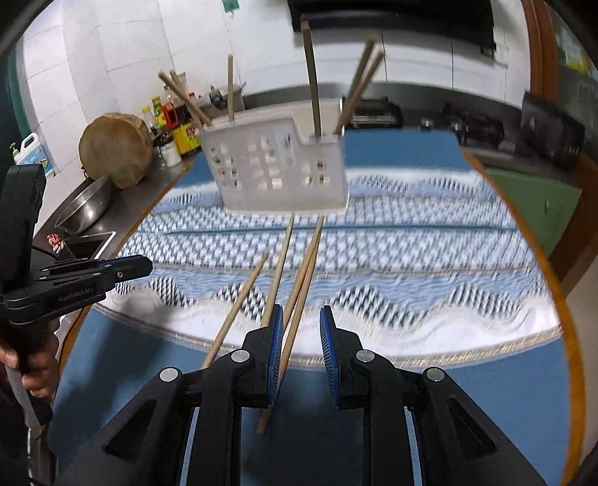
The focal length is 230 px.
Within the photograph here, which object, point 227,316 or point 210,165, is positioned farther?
point 210,165

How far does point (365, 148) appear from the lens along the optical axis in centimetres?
44.8

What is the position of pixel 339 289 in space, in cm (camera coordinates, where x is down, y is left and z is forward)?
(4.7, -4.2, 23.6)

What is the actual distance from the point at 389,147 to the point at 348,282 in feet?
1.13

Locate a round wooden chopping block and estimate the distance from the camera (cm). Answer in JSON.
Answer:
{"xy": [115, 149], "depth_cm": 56.7}

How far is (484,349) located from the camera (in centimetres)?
15.1

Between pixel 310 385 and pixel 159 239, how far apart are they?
329 mm

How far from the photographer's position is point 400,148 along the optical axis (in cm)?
42.8

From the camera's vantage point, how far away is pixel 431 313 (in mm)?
194

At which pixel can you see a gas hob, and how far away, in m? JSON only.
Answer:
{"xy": [425, 120], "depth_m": 0.574}

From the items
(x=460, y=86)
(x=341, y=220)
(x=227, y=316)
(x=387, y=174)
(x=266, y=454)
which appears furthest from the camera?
(x=460, y=86)

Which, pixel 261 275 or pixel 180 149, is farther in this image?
pixel 180 149

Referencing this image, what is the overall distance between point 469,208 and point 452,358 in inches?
8.97

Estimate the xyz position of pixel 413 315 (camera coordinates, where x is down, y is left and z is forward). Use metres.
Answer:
(0.068, -0.109, 0.197)

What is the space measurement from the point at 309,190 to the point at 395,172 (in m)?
0.19

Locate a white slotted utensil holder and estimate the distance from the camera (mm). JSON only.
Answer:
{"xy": [278, 166], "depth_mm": 281}

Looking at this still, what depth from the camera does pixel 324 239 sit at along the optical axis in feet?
0.95

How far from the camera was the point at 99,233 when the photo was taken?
49.0 centimetres

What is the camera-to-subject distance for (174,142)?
2.230 feet

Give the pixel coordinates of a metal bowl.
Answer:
(85,201)

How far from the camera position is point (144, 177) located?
0.71m
